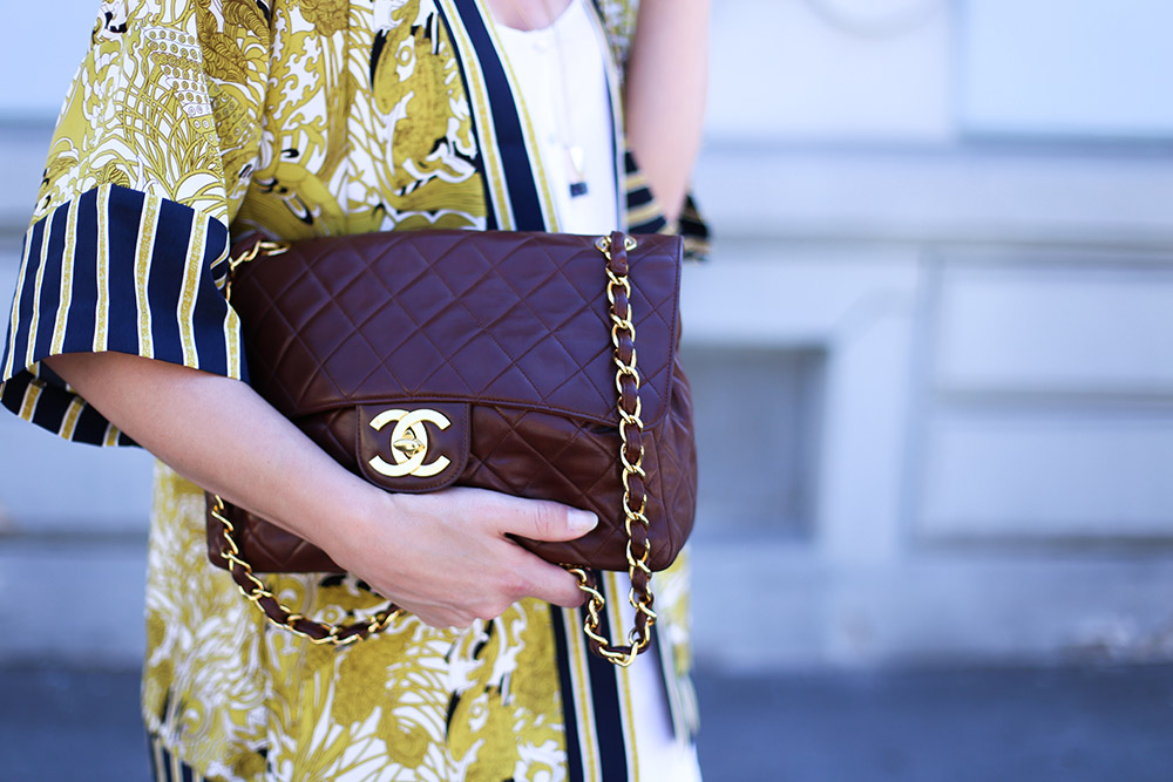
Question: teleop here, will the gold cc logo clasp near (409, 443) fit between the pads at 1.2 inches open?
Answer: no

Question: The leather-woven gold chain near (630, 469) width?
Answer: The leather-woven gold chain near (630, 469) is approximately 0.5 inches in width.

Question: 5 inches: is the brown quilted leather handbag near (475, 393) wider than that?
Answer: yes

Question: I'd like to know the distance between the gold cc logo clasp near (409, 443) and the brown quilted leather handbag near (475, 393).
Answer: The direct distance between the gold cc logo clasp near (409, 443) and the brown quilted leather handbag near (475, 393) works out to 2.0 inches.

